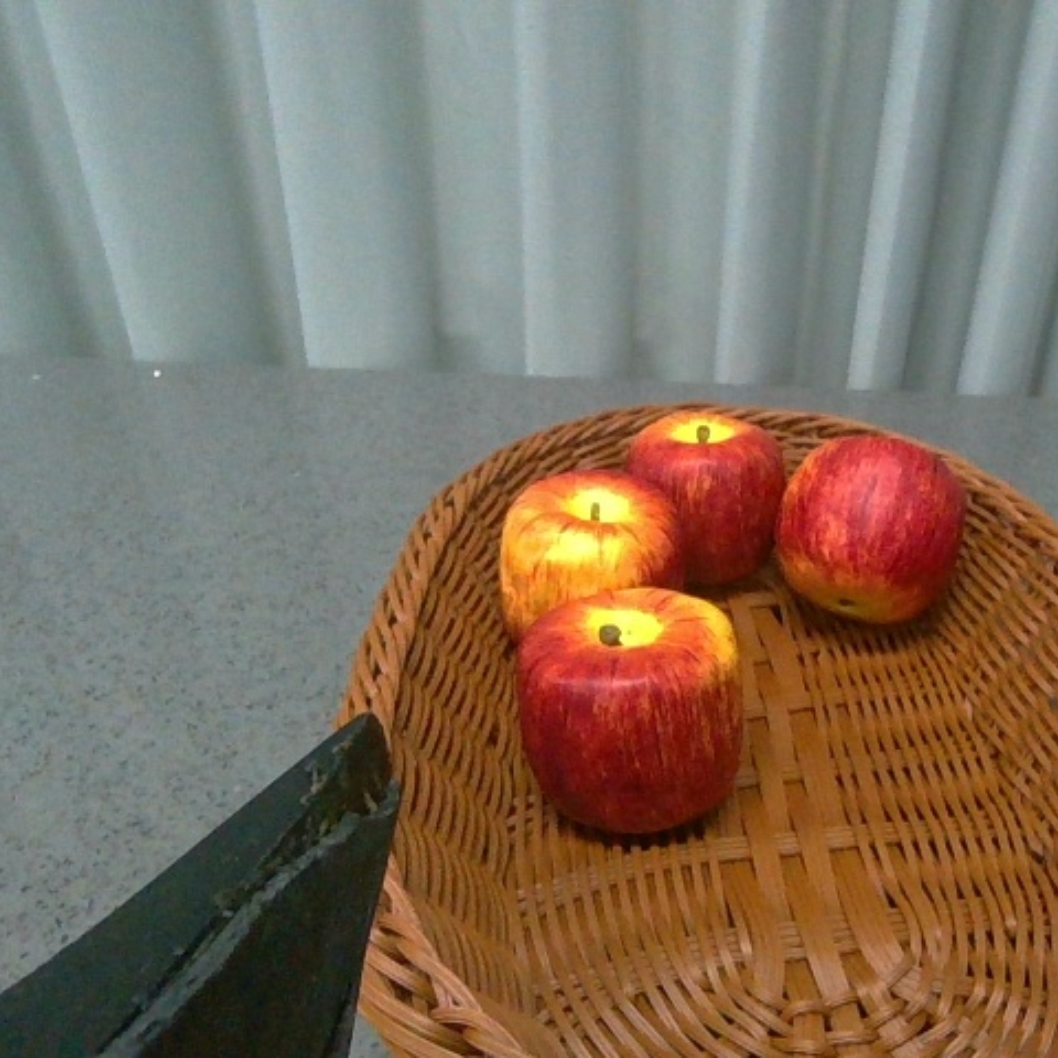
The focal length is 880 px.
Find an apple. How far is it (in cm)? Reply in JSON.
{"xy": [627, 673], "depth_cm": 23.6}
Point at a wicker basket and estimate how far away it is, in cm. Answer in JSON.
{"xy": [911, 882], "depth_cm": 25.2}
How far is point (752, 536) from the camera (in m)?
0.353
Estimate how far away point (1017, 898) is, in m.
0.248
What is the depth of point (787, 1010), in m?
0.217
